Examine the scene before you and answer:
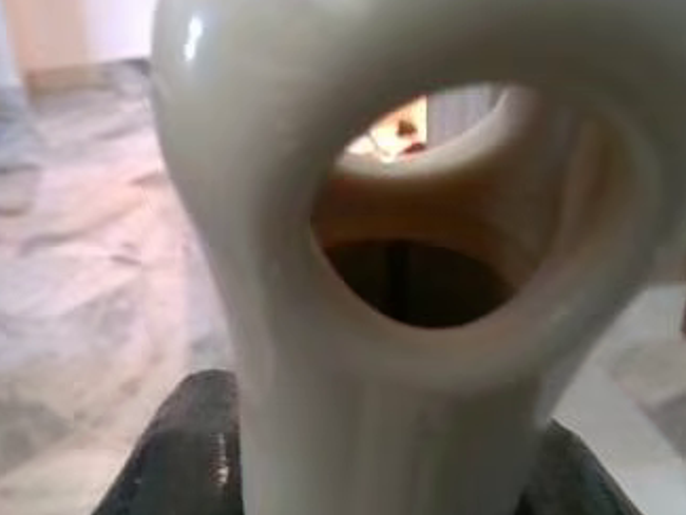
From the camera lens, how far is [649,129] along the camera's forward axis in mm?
70

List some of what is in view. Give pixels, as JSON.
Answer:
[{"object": "cream broom handle", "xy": [414, 266]}]

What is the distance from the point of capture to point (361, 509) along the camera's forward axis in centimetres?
5.8

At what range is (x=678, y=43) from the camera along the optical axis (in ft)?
0.21

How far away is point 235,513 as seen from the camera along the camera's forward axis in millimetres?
67

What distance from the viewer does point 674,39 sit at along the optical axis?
0.214 feet

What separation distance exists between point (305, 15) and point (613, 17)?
21 millimetres

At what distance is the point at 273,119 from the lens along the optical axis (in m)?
0.06

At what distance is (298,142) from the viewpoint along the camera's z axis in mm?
65

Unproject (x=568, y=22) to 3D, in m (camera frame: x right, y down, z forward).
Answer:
(0.015, -0.016, 0.062)

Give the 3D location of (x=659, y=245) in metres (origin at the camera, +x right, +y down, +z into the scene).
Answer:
(0.027, -0.001, 0.077)

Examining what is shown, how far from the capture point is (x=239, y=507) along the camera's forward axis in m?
0.07
